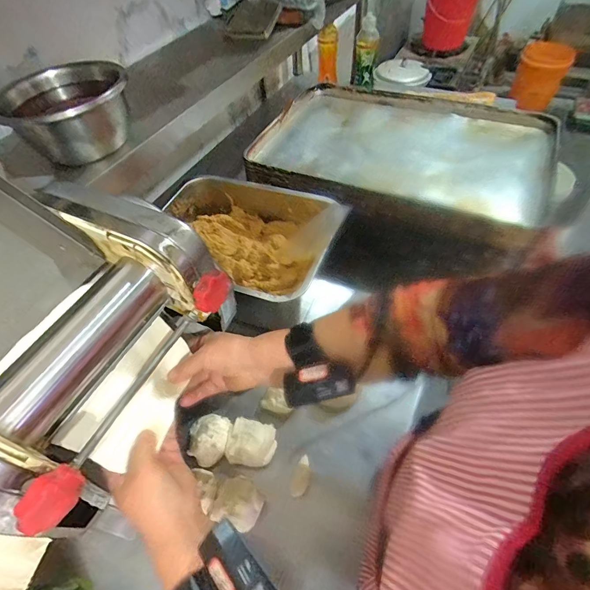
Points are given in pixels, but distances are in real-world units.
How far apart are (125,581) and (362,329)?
1.522ft

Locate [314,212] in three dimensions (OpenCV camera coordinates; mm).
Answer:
(39, -166, 714)

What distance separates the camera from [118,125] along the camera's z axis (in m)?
0.564

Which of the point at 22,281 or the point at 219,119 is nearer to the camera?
the point at 22,281

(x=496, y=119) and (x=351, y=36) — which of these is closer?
(x=496, y=119)

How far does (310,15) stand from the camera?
0.854 metres

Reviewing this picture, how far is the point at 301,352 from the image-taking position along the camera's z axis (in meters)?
0.390

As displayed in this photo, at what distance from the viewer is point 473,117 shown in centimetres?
88.9

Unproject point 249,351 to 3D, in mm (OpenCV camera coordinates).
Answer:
(-52, 64, 404)

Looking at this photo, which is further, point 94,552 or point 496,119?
point 496,119

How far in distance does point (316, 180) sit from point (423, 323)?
449 mm

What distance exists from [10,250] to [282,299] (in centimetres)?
34.3

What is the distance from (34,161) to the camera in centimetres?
56.4

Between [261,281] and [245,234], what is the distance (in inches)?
7.55

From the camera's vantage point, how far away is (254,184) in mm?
722

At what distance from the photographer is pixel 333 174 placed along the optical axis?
76.7 cm

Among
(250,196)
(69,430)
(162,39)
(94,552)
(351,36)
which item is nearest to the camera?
(69,430)

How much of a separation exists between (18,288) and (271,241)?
1.468 feet

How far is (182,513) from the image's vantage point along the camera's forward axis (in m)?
0.334

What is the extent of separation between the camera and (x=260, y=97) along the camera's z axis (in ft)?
3.927

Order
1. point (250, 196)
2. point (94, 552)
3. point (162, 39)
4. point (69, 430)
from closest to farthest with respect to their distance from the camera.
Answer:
point (69, 430), point (94, 552), point (250, 196), point (162, 39)

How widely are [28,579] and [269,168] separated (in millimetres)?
699

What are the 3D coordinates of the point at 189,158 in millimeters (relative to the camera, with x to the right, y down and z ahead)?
(-351, -452, 1162)
